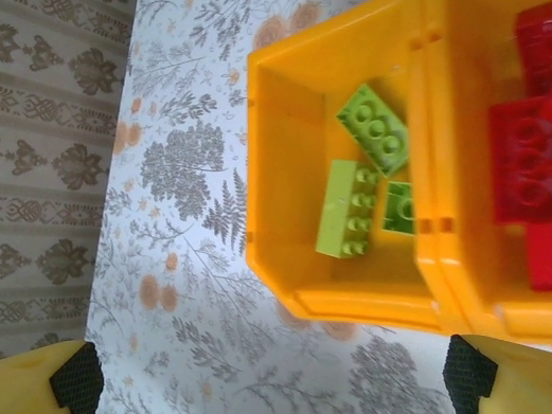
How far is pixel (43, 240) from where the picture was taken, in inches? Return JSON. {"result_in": 22.9}
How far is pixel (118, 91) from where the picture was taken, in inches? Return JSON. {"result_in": 24.8}
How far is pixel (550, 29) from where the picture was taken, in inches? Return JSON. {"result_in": 7.9}
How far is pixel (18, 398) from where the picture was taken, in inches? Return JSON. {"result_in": 2.6}
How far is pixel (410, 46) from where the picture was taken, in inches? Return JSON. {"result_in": 7.9}
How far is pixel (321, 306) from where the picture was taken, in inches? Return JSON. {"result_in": 10.7}
